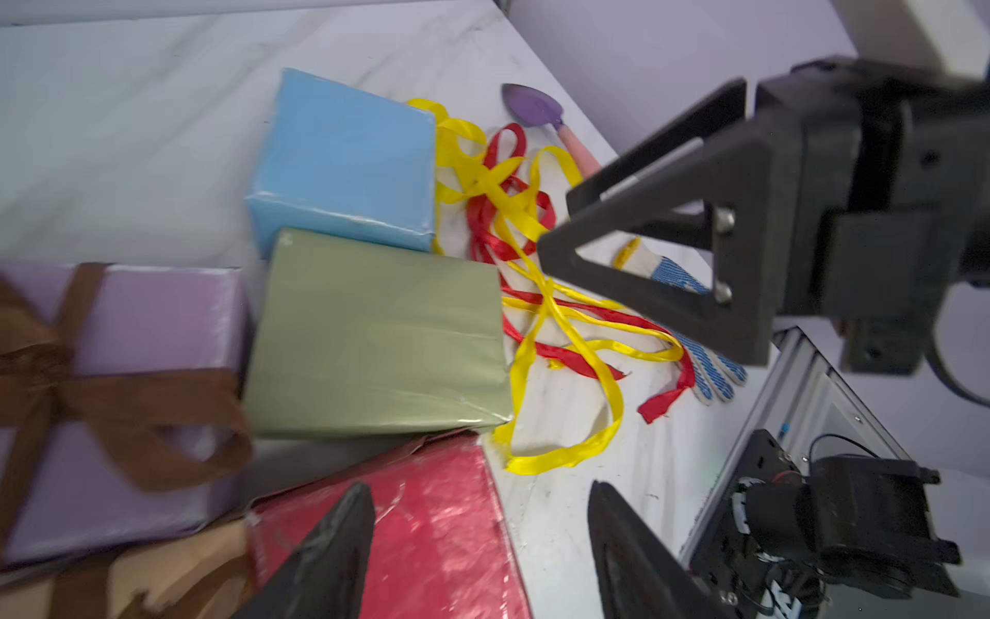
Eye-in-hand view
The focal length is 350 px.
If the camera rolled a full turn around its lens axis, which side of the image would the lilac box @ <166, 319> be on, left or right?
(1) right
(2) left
(2)
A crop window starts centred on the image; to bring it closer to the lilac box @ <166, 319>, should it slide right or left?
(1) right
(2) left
(2)
